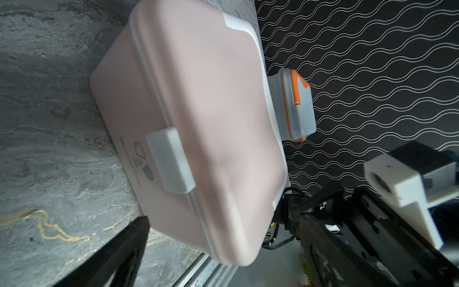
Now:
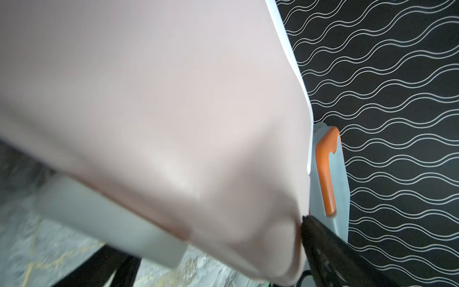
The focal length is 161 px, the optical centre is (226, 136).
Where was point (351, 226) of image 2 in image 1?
[321, 170]
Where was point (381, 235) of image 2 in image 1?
[340, 173]
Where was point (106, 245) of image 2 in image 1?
on the gripper
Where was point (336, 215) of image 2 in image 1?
[299, 106]
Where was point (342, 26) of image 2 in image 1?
[315, 25]
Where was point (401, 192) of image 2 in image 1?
[352, 137]
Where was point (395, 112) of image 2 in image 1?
[347, 81]
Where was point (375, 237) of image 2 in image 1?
[337, 175]
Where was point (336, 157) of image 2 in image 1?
[304, 90]
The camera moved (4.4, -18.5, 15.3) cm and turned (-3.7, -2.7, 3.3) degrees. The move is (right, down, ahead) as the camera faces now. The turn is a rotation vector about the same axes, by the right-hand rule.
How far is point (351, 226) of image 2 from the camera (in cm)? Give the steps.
In image 1: (321, 170)
Lens distortion: small, but non-square pixels can throw off triangulation
Depth by eye ≈ 47.3 cm
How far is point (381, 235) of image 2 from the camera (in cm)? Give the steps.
In image 1: (340, 173)
Lens distortion: small, but non-square pixels can throw off triangulation
Depth by eye ≈ 43.1 cm
